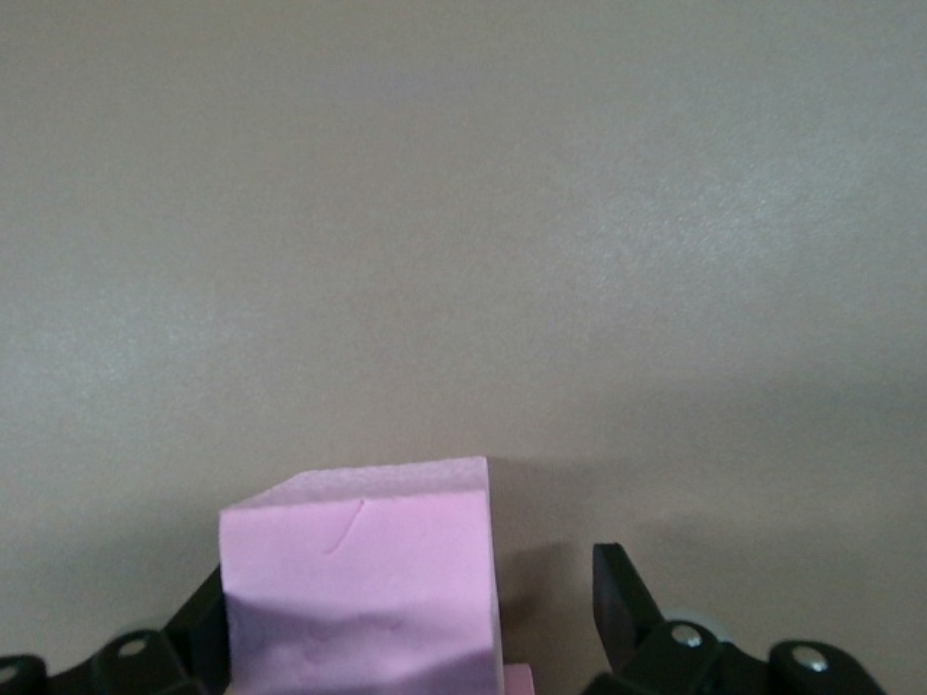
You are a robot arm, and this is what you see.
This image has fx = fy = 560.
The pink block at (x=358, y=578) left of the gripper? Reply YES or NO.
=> YES
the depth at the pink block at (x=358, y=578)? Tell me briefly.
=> The camera is 11.7 cm from the pink block at (x=358, y=578).
